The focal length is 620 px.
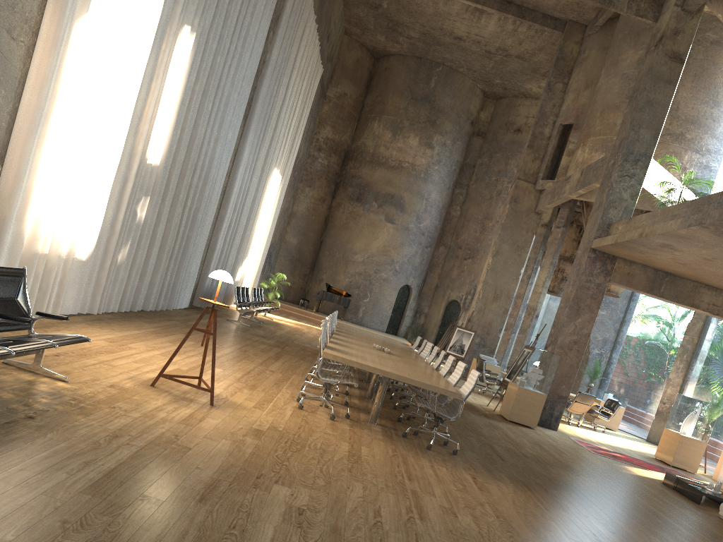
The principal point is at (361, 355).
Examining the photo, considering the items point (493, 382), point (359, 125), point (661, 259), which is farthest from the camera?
point (359, 125)

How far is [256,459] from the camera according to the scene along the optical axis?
482 cm

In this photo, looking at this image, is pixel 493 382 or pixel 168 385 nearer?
pixel 168 385

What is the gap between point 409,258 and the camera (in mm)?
26512

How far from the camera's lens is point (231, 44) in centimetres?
1116

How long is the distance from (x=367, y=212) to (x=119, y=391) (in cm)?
2161

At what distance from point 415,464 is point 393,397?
4243mm

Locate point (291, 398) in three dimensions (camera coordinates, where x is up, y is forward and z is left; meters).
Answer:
(-0.54, 7.68, 0.86)

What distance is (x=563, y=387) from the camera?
13079mm

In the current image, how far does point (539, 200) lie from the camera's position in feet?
64.1

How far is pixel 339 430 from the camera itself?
6.70 metres

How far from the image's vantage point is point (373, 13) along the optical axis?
22.8 meters

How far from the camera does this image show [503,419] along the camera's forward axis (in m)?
12.3

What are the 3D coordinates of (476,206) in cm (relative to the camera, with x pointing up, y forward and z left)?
(644, 2690, -500)

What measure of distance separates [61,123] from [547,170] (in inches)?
637

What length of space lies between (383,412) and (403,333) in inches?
750

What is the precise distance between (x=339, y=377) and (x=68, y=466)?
4088 millimetres

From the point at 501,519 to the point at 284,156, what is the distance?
16.8 meters

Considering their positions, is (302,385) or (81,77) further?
(302,385)

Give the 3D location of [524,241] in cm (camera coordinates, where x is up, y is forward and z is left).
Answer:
(359, 1968, -516)

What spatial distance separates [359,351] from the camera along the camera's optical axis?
319 inches

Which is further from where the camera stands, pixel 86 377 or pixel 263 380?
pixel 263 380

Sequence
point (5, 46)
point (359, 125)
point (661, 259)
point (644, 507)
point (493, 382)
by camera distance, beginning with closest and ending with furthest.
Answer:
point (5, 46)
point (644, 507)
point (661, 259)
point (493, 382)
point (359, 125)
